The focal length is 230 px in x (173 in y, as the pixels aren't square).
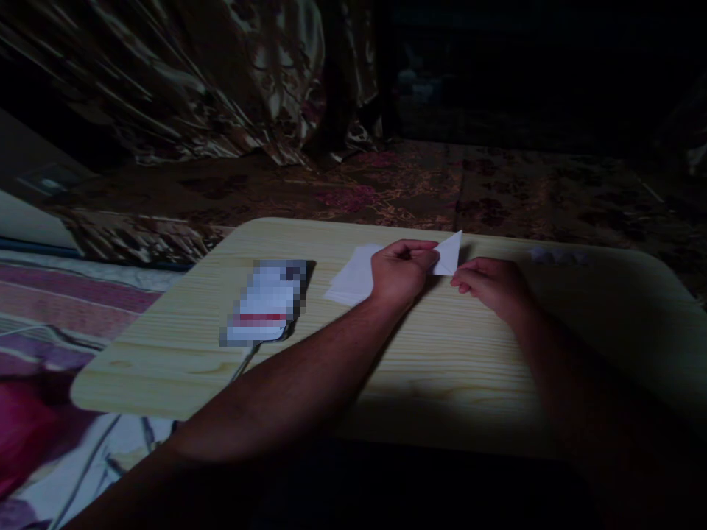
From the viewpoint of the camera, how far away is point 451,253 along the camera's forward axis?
0.969ft

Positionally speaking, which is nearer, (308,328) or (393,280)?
(393,280)

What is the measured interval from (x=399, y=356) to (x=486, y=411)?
0.389 feet

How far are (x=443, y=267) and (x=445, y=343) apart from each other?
0.437ft

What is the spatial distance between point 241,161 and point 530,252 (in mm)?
1181

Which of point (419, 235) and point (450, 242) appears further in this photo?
point (419, 235)

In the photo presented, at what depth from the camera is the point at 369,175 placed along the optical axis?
97.0cm

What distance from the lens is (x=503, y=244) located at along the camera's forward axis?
36.4 cm

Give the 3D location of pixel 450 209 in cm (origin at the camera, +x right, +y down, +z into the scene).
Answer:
(32.8, -25.8, 74.8)

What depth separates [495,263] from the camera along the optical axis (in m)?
0.26

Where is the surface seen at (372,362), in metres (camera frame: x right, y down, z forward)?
(0.022, 0.146, 0.266)

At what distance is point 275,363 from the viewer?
240mm

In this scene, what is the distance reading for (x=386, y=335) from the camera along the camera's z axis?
0.27 m

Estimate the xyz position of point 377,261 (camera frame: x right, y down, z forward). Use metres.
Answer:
(0.031, -0.006, 0.294)

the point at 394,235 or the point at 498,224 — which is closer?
the point at 394,235

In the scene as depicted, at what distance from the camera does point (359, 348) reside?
0.816 ft

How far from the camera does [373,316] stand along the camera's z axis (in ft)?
0.85

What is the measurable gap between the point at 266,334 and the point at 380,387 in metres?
0.16

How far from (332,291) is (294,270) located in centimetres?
6.9

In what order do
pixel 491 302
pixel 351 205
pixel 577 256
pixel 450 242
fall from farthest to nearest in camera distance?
pixel 351 205, pixel 577 256, pixel 450 242, pixel 491 302

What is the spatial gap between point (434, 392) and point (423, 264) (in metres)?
0.19

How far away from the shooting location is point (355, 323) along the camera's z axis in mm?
256

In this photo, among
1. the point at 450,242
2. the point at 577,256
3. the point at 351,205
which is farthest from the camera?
the point at 351,205
